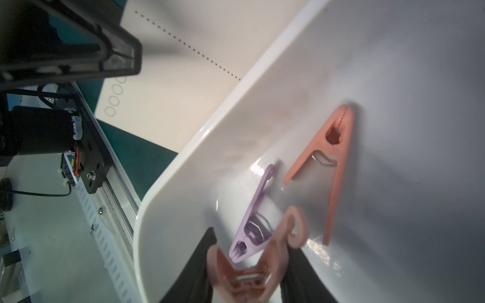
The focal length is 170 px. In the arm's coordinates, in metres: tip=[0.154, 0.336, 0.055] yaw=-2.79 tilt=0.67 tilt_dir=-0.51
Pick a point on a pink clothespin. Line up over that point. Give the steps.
Pink clothespin: pixel (250, 285)
Spot straight below the gripper: (243, 238)
Error right in the image: about 0.010 m
Error up in the image: about -0.014 m
Image right, in the arm's axes = (cos(yaw), sin(yaw)) = (cos(-2.79), sin(-2.79)) = (-0.939, -0.344)
Image up, in the arm's axes = (-sin(yaw), cos(yaw)) = (0.344, -0.939)
Move = error right * image right + error up * image up = 0.010 * (-0.939, -0.344) + (-0.014) * (0.344, -0.939) = (-0.014, 0.010) m
Target = tip + move = (0.154, 0.336) + (-0.014, 0.010) = (0.140, 0.346) m
Distance to move = sqrt((-0.014)^2 + 0.010^2) = 0.017 m
Already lined up (within 0.02 m)? 0.017 < 0.02, so yes
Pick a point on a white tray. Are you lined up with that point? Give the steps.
White tray: pixel (391, 58)
Spot straight below the gripper: (243, 238)
Error right in the image: about 0.074 m
Error up in the image: about 0.095 m
Image right, in the arm's axes = (cos(yaw), sin(yaw)) = (cos(-2.79), sin(-2.79)) = (-0.939, -0.344)
Image up, in the arm's axes = (-sin(yaw), cos(yaw)) = (0.344, -0.939)
Move = error right * image right + error up * image up = 0.074 * (-0.939, -0.344) + 0.095 * (0.344, -0.939) = (-0.037, -0.115) m
Target = tip + move = (0.154, 0.336) + (-0.037, -0.115) = (0.117, 0.221) m
Distance to move = sqrt((-0.037)^2 + (-0.115)^2) = 0.121 m
Lined up (within 0.02 m)? 0.121 >= 0.02, so no
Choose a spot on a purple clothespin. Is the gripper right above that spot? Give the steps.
Purple clothespin: pixel (251, 238)
Spot straight below the gripper: (243, 238)
Error right in the image: about -0.011 m, after correcting for the viewing angle (in raw pixels, the point is right of the landing spot)
Error up in the image: about -0.019 m
Image right, in the arm's axes = (cos(yaw), sin(yaw)) = (cos(-2.79), sin(-2.79)) = (-0.939, -0.344)
Image up, in the arm's axes = (-sin(yaw), cos(yaw)) = (0.344, -0.939)
Move = error right * image right + error up * image up = -0.011 * (-0.939, -0.344) + (-0.019) * (0.344, -0.939) = (0.004, 0.022) m
Target = tip + move = (0.154, 0.336) + (0.004, 0.022) = (0.158, 0.358) m
Distance to move = sqrt(0.004^2 + 0.022^2) = 0.022 m
Lined up (within 0.02 m)? 0.022 >= 0.02, so no
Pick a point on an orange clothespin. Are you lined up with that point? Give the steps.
Orange clothespin: pixel (331, 141)
Spot straight below the gripper: (243, 238)
Error right in the image: about 0.044 m
Error up in the image: about 0.051 m
Image right, in the arm's axes = (cos(yaw), sin(yaw)) = (cos(-2.79), sin(-2.79)) = (-0.939, -0.344)
Image up, in the arm's axes = (-sin(yaw), cos(yaw)) = (0.344, -0.939)
Move = error right * image right + error up * image up = 0.044 * (-0.939, -0.344) + 0.051 * (0.344, -0.939) = (-0.024, -0.063) m
Target = tip + move = (0.154, 0.336) + (-0.024, -0.063) = (0.130, 0.273) m
Distance to move = sqrt((-0.024)^2 + (-0.063)^2) = 0.067 m
Lined up (within 0.02 m)? 0.067 >= 0.02, so no
